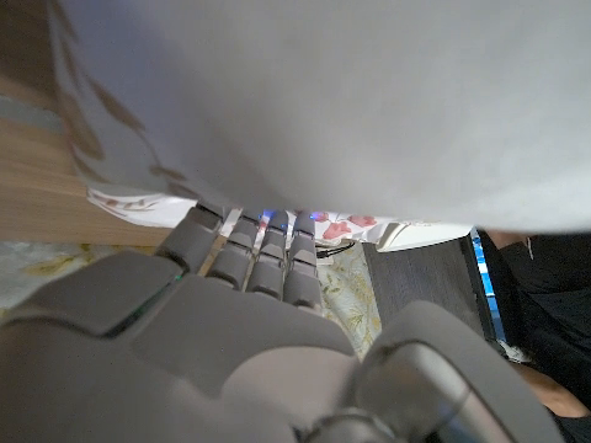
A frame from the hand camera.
please estimate depth for point 458,267
171.7 cm.
please estimate depth for point 164,412
4.5 cm.
please estimate depth for point 4,150
15.6 cm.
please estimate depth for point 32,185
19.5 cm.
please estimate depth for point 296,334
6.4 cm.
please estimate depth for point 362,293
97.5 cm.
